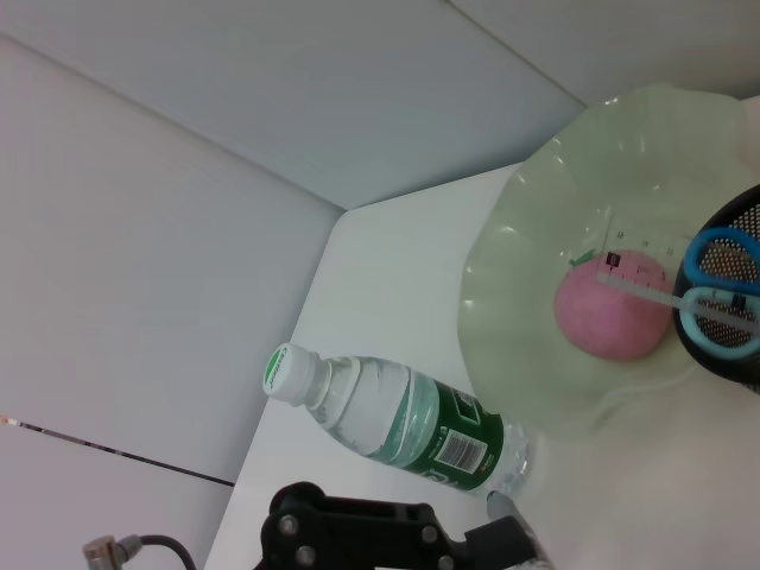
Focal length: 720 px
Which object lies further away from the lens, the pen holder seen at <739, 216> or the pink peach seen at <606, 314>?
pink peach
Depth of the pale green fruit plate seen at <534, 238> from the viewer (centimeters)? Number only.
49.8
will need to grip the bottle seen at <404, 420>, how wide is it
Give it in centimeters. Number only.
5.7
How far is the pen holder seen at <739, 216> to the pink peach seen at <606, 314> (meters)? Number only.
0.113
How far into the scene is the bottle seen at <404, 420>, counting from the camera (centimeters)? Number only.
41.6
